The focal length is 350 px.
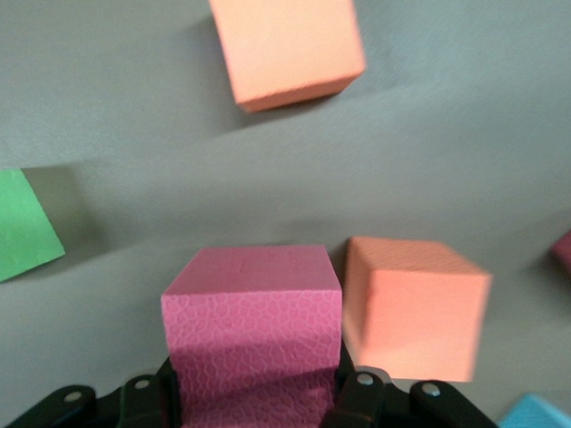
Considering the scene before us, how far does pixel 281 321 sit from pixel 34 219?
7.39 inches

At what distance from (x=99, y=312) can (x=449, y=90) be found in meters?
0.269

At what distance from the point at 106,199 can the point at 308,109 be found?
13.9cm

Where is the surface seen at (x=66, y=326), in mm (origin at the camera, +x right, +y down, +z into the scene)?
(-151, 78, 240)

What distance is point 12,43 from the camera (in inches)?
8.03

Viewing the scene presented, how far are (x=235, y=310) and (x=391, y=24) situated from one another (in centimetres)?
18.6

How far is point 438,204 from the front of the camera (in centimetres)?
22.7

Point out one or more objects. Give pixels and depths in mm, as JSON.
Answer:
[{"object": "orange block", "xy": [416, 306], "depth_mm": 177}, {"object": "red block", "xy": [252, 315], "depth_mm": 113}]

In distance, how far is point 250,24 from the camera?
0.150 m

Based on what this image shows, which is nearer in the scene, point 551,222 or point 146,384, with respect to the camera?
point 146,384

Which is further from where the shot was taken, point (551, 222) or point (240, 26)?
point (551, 222)

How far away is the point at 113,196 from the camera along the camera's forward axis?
223 mm

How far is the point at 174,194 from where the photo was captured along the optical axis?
22.3cm

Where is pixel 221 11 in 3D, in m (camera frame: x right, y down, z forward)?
(-0.027, -0.086, 0.149)

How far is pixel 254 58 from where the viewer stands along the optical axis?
6.03 inches

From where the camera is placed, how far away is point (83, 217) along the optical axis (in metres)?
0.225

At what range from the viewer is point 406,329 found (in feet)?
0.590
